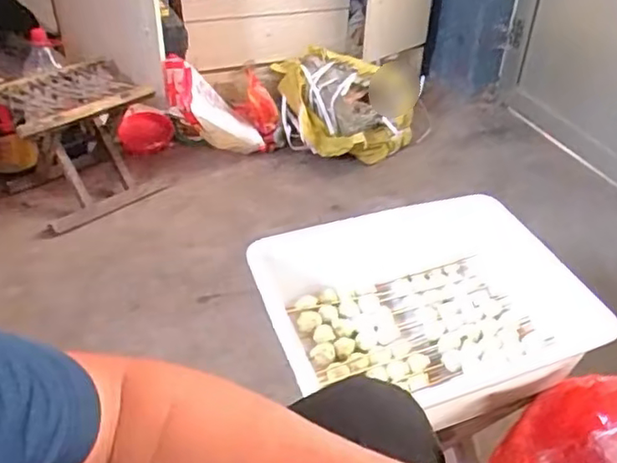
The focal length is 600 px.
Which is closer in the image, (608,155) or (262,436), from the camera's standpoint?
(262,436)

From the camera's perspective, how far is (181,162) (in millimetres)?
1483

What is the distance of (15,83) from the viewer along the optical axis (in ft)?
3.860

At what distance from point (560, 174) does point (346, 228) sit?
0.939 m

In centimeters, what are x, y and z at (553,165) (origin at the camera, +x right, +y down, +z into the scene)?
(62.7, -17.0, 148.0)

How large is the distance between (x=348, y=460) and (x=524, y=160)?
4.437 ft

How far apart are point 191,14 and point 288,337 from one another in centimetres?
102.5

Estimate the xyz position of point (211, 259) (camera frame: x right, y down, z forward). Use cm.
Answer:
(-18.8, 5.3, 120.8)

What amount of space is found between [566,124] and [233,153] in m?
0.864

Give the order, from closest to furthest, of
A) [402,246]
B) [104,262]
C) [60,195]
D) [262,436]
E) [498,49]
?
[262,436] → [402,246] → [104,262] → [60,195] → [498,49]

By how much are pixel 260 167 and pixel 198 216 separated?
21.9 centimetres

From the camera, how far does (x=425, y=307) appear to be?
775 mm

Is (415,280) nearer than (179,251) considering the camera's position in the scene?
Yes

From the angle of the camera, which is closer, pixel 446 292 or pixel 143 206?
pixel 446 292

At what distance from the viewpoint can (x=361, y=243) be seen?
76.4 centimetres

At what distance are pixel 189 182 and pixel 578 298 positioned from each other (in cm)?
95.6

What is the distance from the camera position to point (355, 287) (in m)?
0.790

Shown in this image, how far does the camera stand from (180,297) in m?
1.152

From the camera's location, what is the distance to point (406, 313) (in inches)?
30.49

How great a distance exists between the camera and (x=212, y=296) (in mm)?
1143

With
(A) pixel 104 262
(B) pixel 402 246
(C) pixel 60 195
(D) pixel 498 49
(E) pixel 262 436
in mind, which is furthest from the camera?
(D) pixel 498 49

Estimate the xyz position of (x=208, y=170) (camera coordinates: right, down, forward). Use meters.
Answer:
(-0.238, -0.148, 1.457)

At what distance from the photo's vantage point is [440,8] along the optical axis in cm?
174.4
